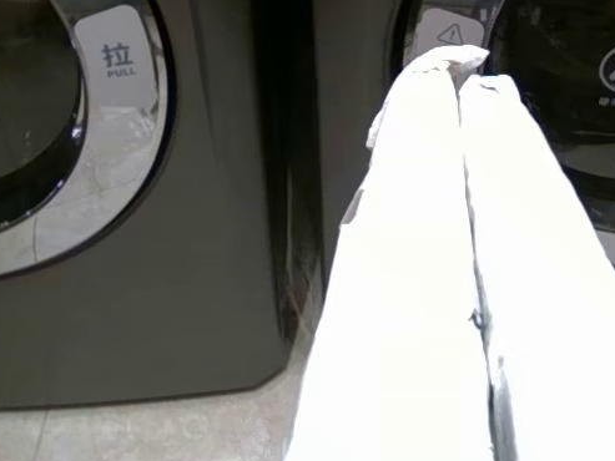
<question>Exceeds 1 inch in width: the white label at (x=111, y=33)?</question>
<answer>Yep.</answer>
